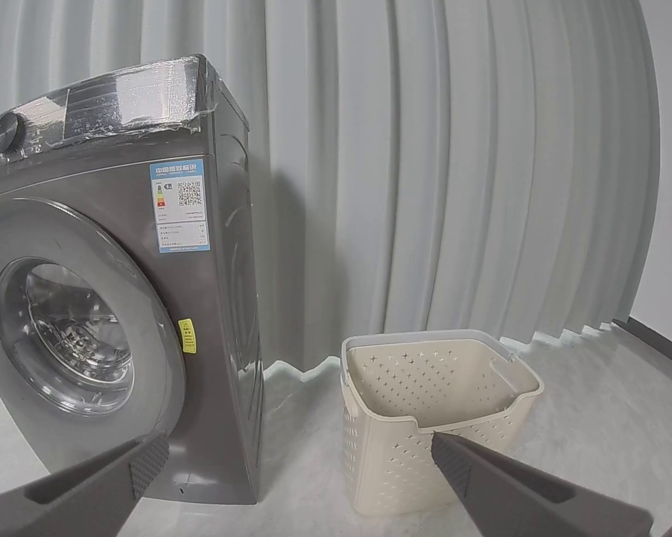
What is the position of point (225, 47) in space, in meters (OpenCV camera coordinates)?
(-0.286, -0.634, 0.653)

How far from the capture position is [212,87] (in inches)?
11.50

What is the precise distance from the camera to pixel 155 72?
254 mm

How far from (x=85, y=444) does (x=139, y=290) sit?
42.7 cm

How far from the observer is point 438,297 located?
1069 millimetres

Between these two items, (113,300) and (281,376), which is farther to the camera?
(281,376)

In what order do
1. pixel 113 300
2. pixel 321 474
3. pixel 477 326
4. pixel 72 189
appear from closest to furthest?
1. pixel 72 189
2. pixel 113 300
3. pixel 321 474
4. pixel 477 326

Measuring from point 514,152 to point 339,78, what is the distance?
2.188 ft

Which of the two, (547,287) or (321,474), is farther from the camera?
(547,287)

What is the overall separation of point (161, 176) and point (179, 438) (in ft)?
1.45

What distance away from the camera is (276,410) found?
0.83 metres

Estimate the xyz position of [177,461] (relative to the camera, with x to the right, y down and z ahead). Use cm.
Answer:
(-29.9, 37.7, 42.5)

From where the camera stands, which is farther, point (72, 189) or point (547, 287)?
point (547, 287)

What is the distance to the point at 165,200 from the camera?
29.7 cm

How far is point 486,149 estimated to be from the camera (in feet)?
2.98

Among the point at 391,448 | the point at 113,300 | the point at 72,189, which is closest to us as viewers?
the point at 72,189

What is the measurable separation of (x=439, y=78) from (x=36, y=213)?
1063mm

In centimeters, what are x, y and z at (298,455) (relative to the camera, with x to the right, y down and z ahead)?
(-8.8, 50.6, 66.9)

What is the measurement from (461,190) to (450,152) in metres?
0.14

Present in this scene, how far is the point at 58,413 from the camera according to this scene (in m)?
0.36

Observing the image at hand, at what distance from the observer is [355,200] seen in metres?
0.92

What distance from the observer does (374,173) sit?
893 millimetres

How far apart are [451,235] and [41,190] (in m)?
1.09
